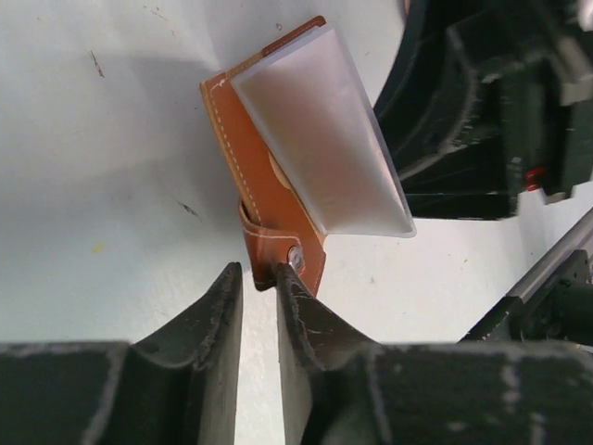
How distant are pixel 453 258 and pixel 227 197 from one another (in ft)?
0.69

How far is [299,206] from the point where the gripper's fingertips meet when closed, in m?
0.04

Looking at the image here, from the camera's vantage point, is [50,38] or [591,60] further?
[50,38]

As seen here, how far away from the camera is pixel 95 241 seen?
153 mm

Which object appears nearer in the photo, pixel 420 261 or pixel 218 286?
pixel 218 286

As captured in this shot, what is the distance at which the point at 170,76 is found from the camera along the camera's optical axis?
176mm

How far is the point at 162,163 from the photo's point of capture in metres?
0.17

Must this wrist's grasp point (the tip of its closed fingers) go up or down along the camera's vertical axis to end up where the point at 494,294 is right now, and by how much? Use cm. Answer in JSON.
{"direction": "down", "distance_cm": 4.6}

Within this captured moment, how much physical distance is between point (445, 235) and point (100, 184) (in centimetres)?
25.6

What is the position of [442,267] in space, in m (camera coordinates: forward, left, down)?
(0.316, -0.111, 0.035)

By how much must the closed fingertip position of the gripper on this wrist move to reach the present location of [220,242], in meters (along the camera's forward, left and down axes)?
(0.042, 0.023, -0.009)

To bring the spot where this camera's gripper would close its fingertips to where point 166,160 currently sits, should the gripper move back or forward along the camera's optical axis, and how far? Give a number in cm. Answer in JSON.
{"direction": "forward", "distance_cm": 2.5}

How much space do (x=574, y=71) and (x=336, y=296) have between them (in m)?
0.16

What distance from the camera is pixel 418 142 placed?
16.4cm

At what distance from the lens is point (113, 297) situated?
157 millimetres

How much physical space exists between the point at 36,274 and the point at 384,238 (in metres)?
0.20

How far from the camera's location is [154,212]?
169 millimetres

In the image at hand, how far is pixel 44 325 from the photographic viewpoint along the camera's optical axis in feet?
0.46

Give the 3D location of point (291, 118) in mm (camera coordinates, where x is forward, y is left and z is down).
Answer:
(150, 2, -39)

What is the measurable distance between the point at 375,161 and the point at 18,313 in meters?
0.14

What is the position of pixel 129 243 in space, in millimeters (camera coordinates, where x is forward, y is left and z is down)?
(161, 70, 9)

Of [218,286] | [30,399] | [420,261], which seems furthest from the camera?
[420,261]

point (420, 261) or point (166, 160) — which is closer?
point (166, 160)

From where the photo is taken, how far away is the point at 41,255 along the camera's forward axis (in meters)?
0.14

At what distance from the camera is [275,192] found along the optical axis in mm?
159

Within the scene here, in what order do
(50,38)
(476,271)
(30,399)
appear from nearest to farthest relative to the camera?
(30,399) < (50,38) < (476,271)

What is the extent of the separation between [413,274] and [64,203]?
0.23m
